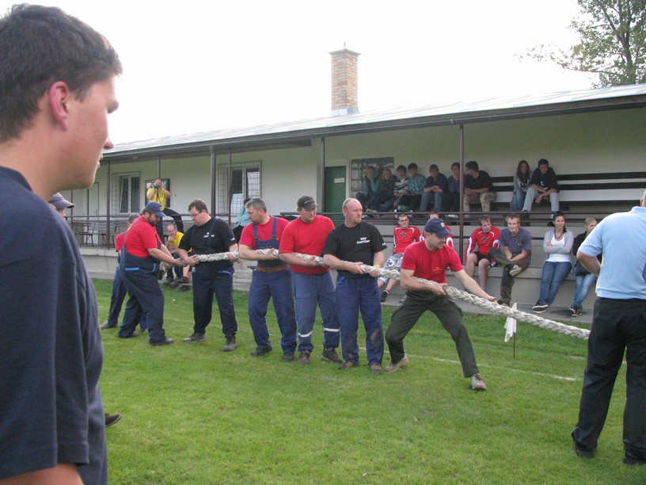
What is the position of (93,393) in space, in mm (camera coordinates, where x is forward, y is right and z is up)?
(1363, -545, -357)

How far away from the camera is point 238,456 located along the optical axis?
4.84m

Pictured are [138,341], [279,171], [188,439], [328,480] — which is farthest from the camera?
[279,171]

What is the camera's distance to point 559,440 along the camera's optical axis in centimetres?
532

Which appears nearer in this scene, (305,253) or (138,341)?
(305,253)

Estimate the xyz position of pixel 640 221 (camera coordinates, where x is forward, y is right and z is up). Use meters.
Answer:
(4.82, 2.66, 0.18)

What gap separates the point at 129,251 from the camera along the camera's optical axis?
31.5 ft

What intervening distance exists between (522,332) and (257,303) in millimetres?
4667

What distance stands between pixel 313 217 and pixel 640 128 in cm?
893

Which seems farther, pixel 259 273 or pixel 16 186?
pixel 259 273

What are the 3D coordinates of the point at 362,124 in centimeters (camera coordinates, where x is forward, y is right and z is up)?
(1395, 97, 287)

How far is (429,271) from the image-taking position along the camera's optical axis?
7.28 m

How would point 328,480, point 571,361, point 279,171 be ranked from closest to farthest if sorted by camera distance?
point 328,480
point 571,361
point 279,171

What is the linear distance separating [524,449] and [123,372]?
5.10m

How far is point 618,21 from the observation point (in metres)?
29.4

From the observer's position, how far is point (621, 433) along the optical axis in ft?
18.0

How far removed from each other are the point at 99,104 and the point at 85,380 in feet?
2.00

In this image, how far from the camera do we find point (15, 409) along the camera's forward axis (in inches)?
41.0

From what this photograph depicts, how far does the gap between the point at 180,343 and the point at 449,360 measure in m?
4.41

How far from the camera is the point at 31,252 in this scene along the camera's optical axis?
3.50 ft

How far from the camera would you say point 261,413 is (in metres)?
5.99

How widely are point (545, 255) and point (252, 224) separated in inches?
319

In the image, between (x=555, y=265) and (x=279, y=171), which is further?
(x=279, y=171)
